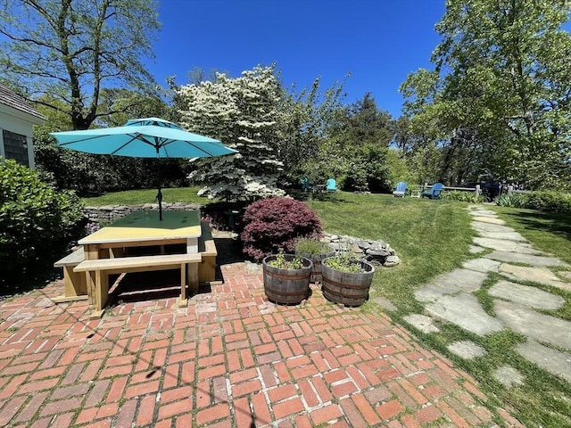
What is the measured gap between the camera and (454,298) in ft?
11.2

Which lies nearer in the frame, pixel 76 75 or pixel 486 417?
pixel 486 417

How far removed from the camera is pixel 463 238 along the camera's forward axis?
5.86 m

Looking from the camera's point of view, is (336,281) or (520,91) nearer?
(336,281)

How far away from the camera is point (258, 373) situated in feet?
6.75

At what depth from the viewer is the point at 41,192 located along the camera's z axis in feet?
12.7

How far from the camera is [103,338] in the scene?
7.98 feet

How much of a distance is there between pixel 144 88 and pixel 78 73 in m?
2.68

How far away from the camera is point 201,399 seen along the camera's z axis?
1806 millimetres

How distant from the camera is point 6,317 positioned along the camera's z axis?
2736mm

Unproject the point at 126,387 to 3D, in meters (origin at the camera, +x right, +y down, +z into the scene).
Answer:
(-1.19, 1.30, 1.89)

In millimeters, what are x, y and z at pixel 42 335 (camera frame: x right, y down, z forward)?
(-2361, 1183, 2447)

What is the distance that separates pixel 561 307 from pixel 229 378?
13.2ft

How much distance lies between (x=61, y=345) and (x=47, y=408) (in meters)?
0.76

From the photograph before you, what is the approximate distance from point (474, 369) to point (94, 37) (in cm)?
1669

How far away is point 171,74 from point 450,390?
19763 millimetres

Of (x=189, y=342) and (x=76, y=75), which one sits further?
(x=76, y=75)

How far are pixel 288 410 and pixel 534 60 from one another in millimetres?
17149

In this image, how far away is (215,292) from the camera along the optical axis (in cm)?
341

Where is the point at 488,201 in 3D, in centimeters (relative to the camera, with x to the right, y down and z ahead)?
(1036, -66, 1286)

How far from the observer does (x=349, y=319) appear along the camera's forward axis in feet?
9.48

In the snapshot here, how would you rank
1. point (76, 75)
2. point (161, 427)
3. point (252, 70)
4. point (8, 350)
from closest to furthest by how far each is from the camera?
point (161, 427)
point (8, 350)
point (252, 70)
point (76, 75)

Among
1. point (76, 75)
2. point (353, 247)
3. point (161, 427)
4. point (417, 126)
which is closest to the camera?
point (161, 427)
